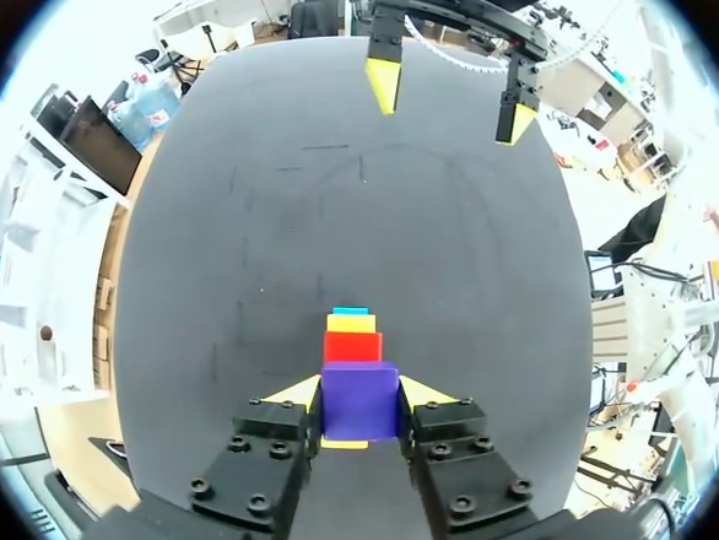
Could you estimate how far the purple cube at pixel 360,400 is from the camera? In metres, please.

roughly 0.091 m

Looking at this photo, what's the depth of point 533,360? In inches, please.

roughly 9.6 in

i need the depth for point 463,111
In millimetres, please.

roughly 337 mm

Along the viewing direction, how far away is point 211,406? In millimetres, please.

roughly 218 mm

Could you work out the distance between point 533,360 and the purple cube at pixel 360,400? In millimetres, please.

roughly 264 mm

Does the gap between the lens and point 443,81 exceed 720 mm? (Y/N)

N

